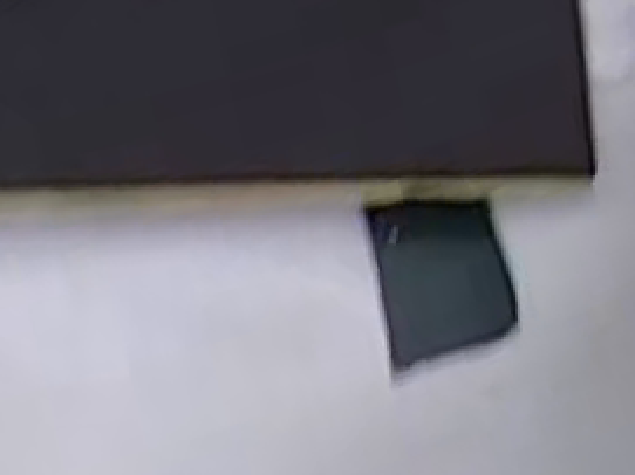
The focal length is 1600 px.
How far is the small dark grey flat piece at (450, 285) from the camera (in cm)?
48.7
